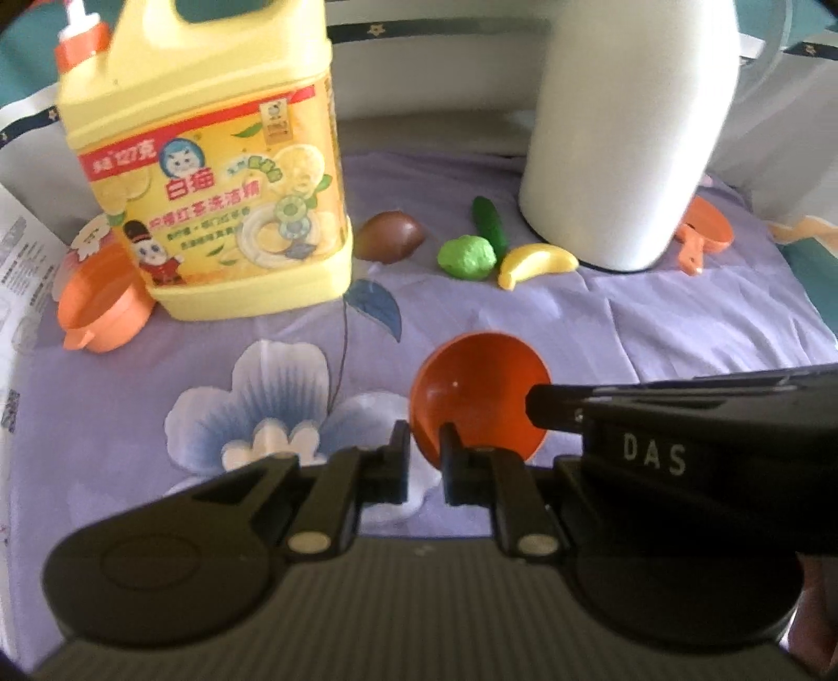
To put the yellow detergent jug where the brown toy fruit @ (390, 236) is, should it go right or left in the photo? right
If the robot picked up the yellow detergent jug and carried it to the green cucumber, would that object end up farther from the camera or closer to it than where it started? farther
With the yellow detergent jug as the goal, is the required motion of the orange bowl @ (477, 398) to the left or to the right in the image? left
Direction check: does moving the yellow detergent jug to the yellow banana mean going left or right in the image? right
Which way across the photo must the tall white container @ (624, 131) be dragged so that it reaches the orange bowl @ (477, 398)? Answer right or left. left
Measured from the camera, is the orange bowl @ (477, 398) closer or farther than the green toy vegetable? closer
The tall white container @ (624, 131) stays where it is. Does the green toy vegetable need to be moved left or right to reach it? right
If the robot picked up the green cucumber, which horizontal direction would it need to carry it to reach the tall white container @ (624, 131)? right
